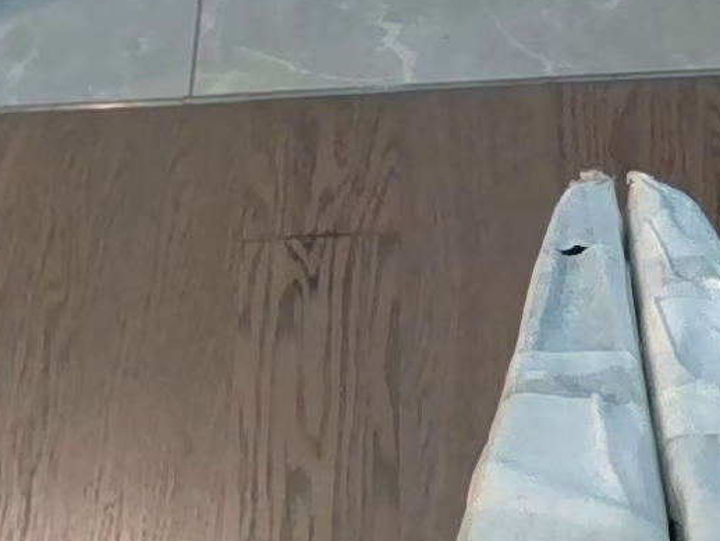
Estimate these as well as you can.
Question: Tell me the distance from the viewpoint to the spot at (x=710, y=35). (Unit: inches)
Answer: 30 in

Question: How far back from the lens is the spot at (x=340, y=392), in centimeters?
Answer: 72 cm

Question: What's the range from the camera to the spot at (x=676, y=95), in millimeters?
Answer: 741 mm

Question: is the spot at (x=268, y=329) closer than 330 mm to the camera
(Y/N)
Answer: N

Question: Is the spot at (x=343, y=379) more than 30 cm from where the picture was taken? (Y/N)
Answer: Y

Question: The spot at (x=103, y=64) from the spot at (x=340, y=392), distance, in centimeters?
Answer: 37 cm

